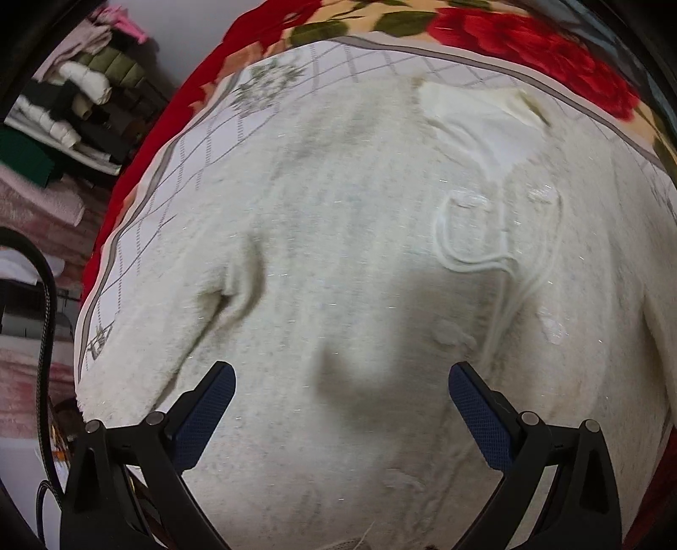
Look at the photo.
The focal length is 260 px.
the cream cardigan at [359, 254] to pixel [374, 451] straight line ... 16 cm
distance from camera to the grid-patterned sheet at [178, 178] ... 31 cm
camera-to-cream cardigan at [359, 254] distance ... 21 cm
estimated 3D distance, the grid-patterned sheet at [178, 178] to pixel [275, 132] ... 17 cm
camera range to pixel [466, 267] ... 19 cm
